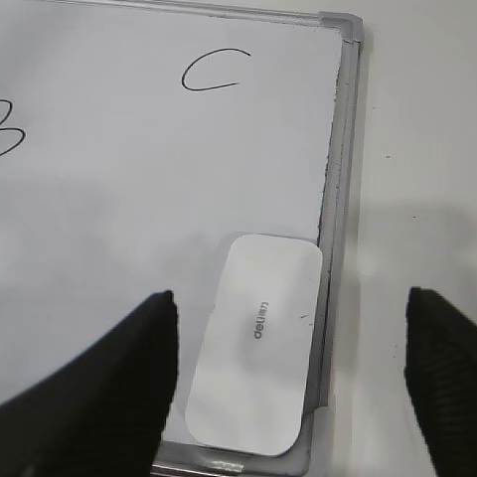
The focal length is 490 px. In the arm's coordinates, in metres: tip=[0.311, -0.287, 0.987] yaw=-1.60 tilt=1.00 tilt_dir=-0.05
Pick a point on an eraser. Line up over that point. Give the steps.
Eraser: at (256, 343)
Going straight down, the gripper lands at: (277, 436)
Error right in the image: about -0.012 m
Error up in the image: about 0.049 m
Image right, in the arm's axes = (cos(yaw), sin(yaw)) = (cos(-1.60), sin(-1.60)) = (-0.029, -1.000)
Image up, in the arm's axes = (-sin(yaw), cos(yaw)) = (1.000, -0.029)
Move = error right * image right + error up * image up = -0.012 * (-0.029, -1.000) + 0.049 * (1.000, -0.029) = (0.049, 0.011) m
Goal = tip + move = (0.311, -0.287) + (0.049, 0.011) = (0.360, -0.276) m
Length of the move = sqrt(0.049^2 + 0.011^2) = 0.050 m
Lined up before the move (within 0.02 m)? 0.050 >= 0.02, so no
